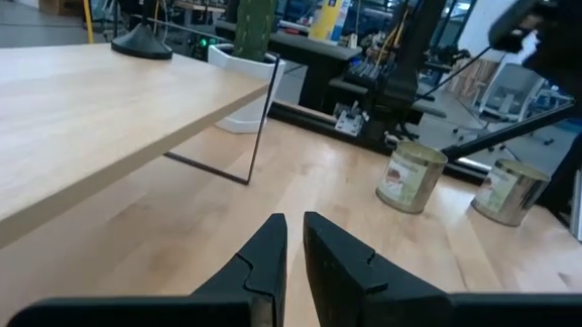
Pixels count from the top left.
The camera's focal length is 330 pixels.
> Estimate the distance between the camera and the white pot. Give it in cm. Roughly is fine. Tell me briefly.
Depth: 62 cm.
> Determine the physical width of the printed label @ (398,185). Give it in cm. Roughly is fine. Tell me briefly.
Approximately 5 cm.
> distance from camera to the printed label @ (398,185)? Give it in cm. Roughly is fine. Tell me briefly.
Around 48 cm.
